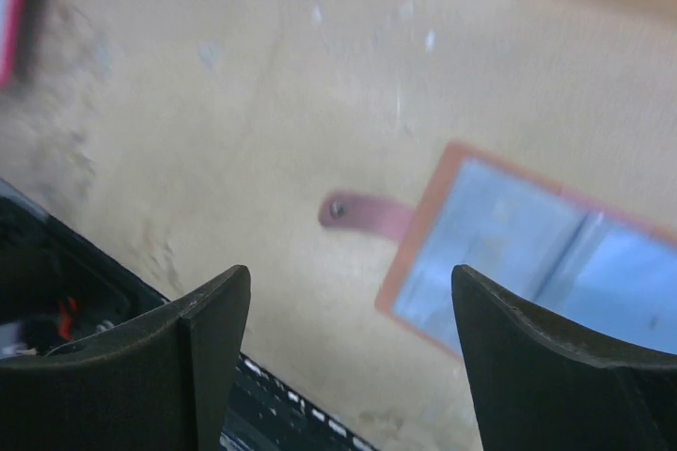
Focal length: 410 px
(1) From the tips of the fingers, how far forward along the approach axis is the card holder seen at x=569, y=258?
Solution: 1.2 inches.
(2) From the tips of the fingers, how far forward along the approach axis is the black rail seen at x=33, y=282?
Solution: 3.5 inches.
(3) Could you work out how far sideways the hand needs to shift to line up with the black rail seen at x=33, y=282?
Solution: Left by 10.0 inches.
